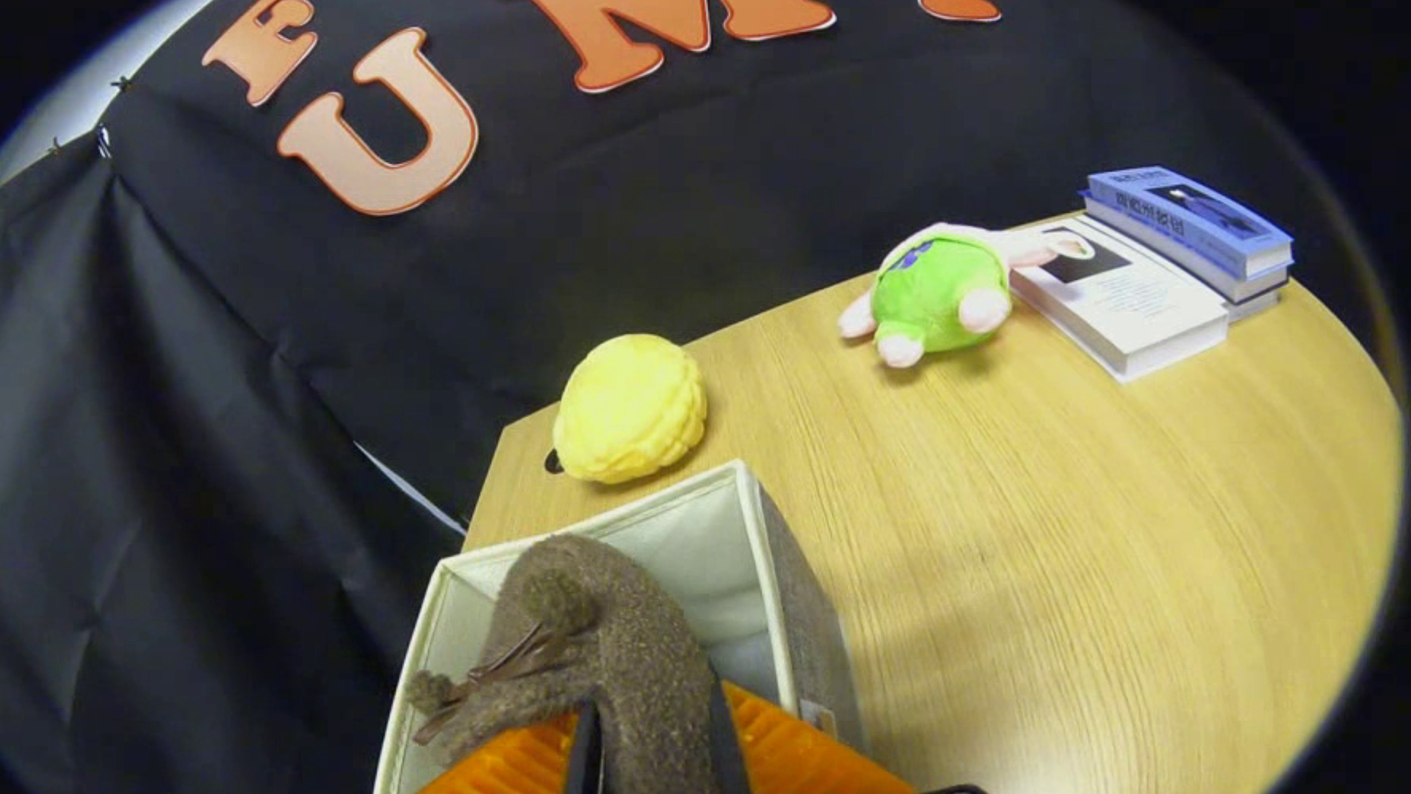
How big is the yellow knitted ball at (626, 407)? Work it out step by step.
True size ≈ 14.5 cm
Edges: (554, 424), (701, 390)
Apparent size = √((701 − 554)² + (424 − 390)²) = 151 px
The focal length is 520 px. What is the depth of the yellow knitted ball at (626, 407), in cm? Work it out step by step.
Depth = focal length × true size / apparent size = 520 × 14.5 / 151 = 49.9 cm
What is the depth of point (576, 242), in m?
0.645
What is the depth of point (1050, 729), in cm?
19.1
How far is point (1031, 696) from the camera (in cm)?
21.4
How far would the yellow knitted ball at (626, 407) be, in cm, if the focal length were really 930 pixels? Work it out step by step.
Depth = focal length × true size / apparent size = 930 × 14.5 / 151 = 89.3 cm
